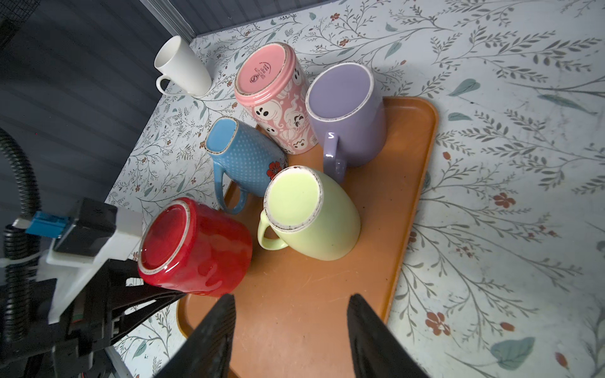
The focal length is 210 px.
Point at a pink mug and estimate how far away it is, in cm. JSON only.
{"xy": [272, 83], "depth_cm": 22.7}
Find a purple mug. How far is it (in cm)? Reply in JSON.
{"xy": [345, 108], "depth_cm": 21.5}
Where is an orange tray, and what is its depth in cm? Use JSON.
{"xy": [293, 293], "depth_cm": 25.8}
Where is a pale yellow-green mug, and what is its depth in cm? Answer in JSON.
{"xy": [309, 213], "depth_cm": 17.4}
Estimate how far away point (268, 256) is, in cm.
29.1
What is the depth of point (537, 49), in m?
0.234
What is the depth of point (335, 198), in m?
0.188
